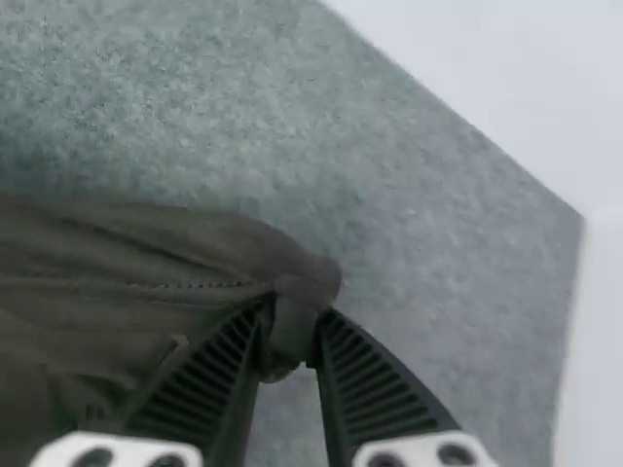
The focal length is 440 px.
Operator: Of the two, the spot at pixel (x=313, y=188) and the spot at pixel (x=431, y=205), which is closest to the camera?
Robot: The spot at pixel (x=313, y=188)
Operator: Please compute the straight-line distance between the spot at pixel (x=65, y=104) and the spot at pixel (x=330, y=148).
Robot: 19.7 centimeters
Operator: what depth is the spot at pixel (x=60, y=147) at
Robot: 27.4 centimeters
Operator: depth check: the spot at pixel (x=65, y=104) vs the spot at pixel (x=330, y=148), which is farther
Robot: The spot at pixel (x=330, y=148)
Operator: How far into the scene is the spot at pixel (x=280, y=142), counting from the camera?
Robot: 35.5 centimeters
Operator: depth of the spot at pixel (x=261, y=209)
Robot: 33.8 centimeters
